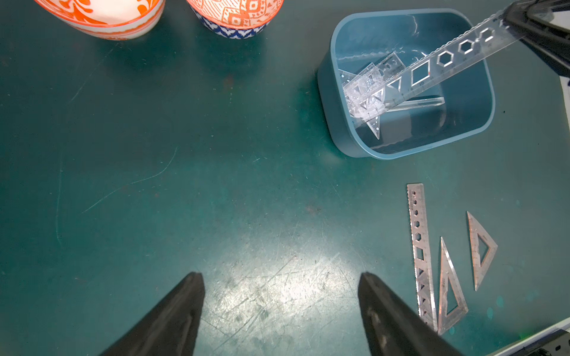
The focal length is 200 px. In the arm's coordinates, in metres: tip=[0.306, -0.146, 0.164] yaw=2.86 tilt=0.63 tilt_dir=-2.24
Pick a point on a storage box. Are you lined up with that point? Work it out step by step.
Storage box: pixel (333, 129)
Going straight down, the gripper lands at: (249, 232)
Offset right in the picture ~ 0.107 m
Offset up in the picture ~ 0.123 m
Picture right, in the arm's axes = (cos(yaw), sin(yaw)) = (cos(2.86), sin(2.86)) = (-0.961, 0.278)
Picture up, in the arm's axes = (-sin(yaw), cos(yaw)) = (-0.278, -0.961)
Move = offset right * picture right + offset up * picture up = 0.107 * (-0.961, 0.278) + 0.123 * (-0.278, -0.961) = (-0.137, -0.088) m
Target = tip + move = (0.306, -0.146) + (-0.137, -0.088) = (0.169, -0.234) m
Distance to move = sqrt((-0.137)**2 + (-0.088)**2) = 0.163 m
Lined up (within 0.02 m)? 0.163 >= 0.02, so no
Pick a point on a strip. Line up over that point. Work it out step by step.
Strip: pixel (420, 252)
Going straight down, the gripper lands at: (249, 232)
Offset right in the picture ~ 0.261 m
Offset up in the picture ~ -0.041 m
Picture right, in the arm's axes = (cos(yaw), sin(yaw)) = (cos(2.86), sin(2.86)) = (-0.961, 0.278)
Picture up, in the arm's axes = (-sin(yaw), cos(yaw)) = (-0.278, -0.961)
Move = offset right * picture right + offset up * picture up = 0.261 * (-0.961, 0.278) + (-0.041) * (-0.278, -0.961) = (-0.239, 0.112) m
Target = tip + move = (0.306, -0.146) + (-0.239, 0.112) = (0.067, -0.034) m
Distance to move = sqrt((-0.239)**2 + 0.112**2) = 0.264 m
Lined up already (within 0.02 m)? 0.264 >= 0.02, so no
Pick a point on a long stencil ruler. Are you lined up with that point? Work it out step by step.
Long stencil ruler: pixel (447, 58)
Going straight down, the gripper lands at: (249, 232)
Offset right in the picture ~ 0.191 m
Offset up in the picture ~ 0.172 m
Picture right, in the arm's axes = (cos(yaw), sin(yaw)) = (cos(2.86), sin(2.86)) = (-0.961, 0.278)
Picture up, in the arm's axes = (-sin(yaw), cos(yaw)) = (-0.278, -0.961)
Move = offset right * picture right + offset up * picture up = 0.191 * (-0.961, 0.278) + 0.172 * (-0.278, -0.961) = (-0.231, -0.112) m
Target = tip + move = (0.306, -0.146) + (-0.231, -0.112) = (0.075, -0.258) m
Distance to move = sqrt((-0.231)**2 + (-0.112)**2) = 0.257 m
Lined up (within 0.02 m)? 0.257 >= 0.02, so no
